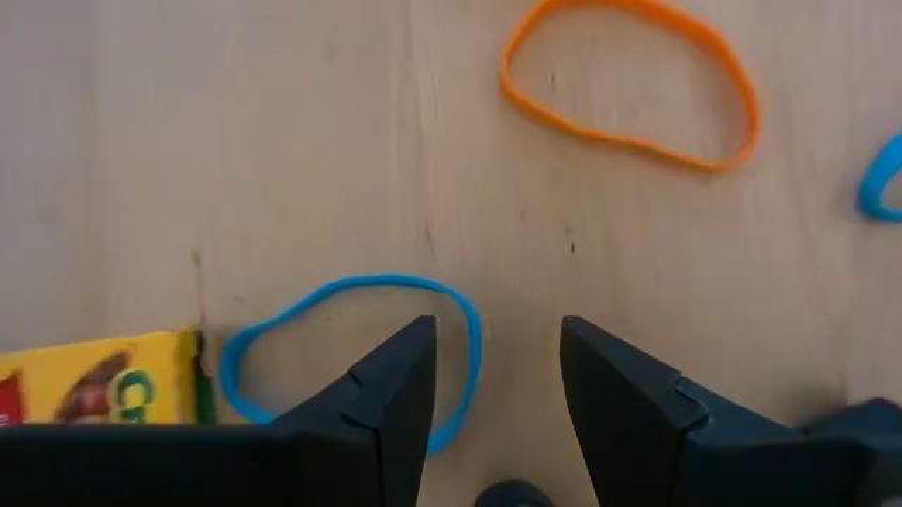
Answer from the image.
Relative to the jaws, the side-to-side position of the yellow box near (x=92, y=380) is ten centimetres left.
Going by the hand-eye camera, the hand must shift toward the yellow box near (x=92, y=380) down.
